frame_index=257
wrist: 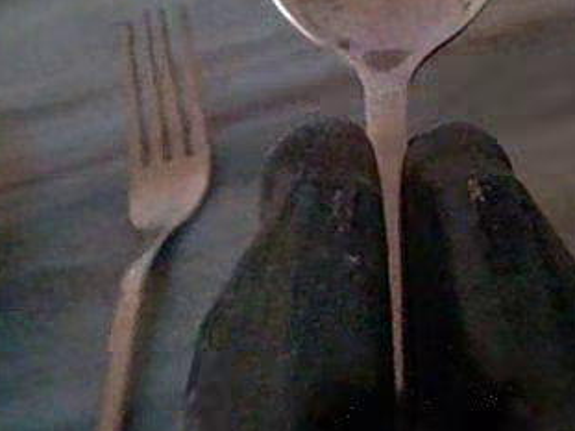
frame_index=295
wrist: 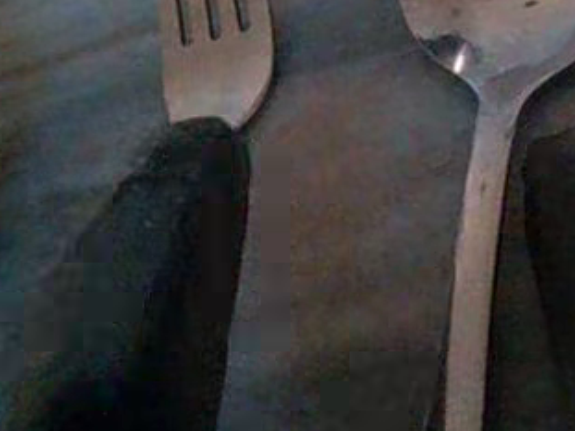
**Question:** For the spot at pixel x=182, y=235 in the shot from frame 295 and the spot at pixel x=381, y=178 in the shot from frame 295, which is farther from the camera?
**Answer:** The spot at pixel x=381, y=178 in the shot from frame 295.

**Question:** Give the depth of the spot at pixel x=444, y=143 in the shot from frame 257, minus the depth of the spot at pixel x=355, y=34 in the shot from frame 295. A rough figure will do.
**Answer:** -3 cm.

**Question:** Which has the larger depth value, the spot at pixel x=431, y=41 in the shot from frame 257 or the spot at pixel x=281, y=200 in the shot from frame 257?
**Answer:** The spot at pixel x=431, y=41 in the shot from frame 257.

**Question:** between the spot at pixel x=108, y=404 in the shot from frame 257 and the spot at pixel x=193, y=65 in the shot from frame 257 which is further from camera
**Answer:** The spot at pixel x=193, y=65 in the shot from frame 257.

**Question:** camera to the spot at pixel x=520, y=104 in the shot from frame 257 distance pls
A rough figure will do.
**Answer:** 16 cm.

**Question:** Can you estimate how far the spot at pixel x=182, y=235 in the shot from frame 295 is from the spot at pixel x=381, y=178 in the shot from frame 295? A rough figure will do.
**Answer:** 4 cm.

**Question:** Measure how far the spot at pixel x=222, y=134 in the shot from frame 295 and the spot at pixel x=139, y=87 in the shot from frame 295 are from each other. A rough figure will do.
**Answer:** 4 cm.

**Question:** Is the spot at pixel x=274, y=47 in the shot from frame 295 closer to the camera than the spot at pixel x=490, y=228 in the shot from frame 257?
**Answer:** No.

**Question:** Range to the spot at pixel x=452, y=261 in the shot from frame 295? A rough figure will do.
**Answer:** 10 cm.

